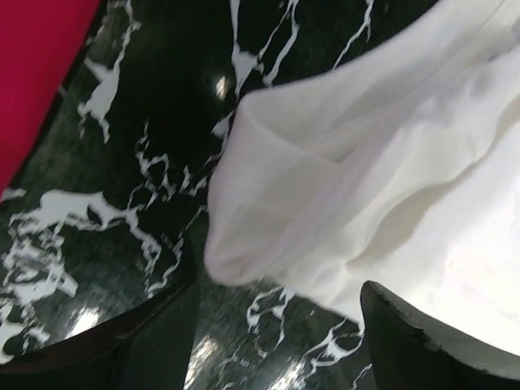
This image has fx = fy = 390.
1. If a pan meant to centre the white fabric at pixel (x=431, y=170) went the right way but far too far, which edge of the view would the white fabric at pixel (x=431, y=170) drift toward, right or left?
left
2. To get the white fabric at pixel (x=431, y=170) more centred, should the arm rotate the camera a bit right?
yes
